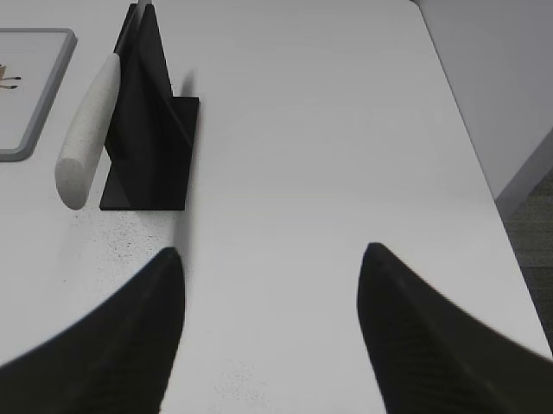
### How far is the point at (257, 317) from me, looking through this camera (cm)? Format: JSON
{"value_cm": 34.9}

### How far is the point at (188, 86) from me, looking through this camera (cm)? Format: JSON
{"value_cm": 51.2}

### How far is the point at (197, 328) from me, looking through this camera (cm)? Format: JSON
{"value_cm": 34.2}

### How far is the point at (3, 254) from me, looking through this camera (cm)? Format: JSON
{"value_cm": 37.4}

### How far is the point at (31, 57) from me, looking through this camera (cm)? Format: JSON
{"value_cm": 52.3}

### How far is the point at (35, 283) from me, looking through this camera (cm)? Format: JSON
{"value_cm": 36.0}

